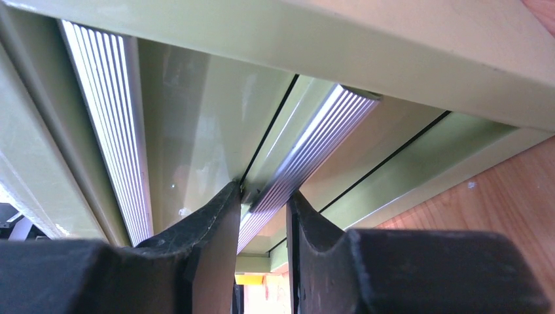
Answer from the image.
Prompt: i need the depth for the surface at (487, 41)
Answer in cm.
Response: About 8 cm.

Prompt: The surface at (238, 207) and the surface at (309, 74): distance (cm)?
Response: About 8 cm.

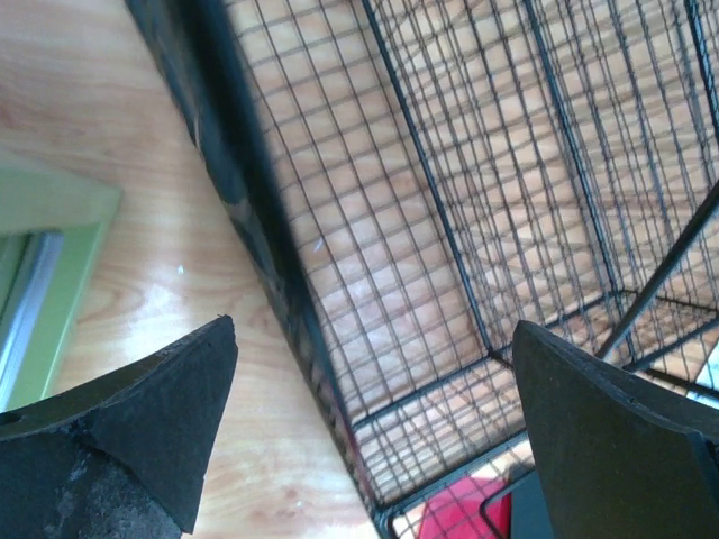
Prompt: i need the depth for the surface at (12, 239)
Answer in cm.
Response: About 13 cm.

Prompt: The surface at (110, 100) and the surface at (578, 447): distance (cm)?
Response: About 22 cm.

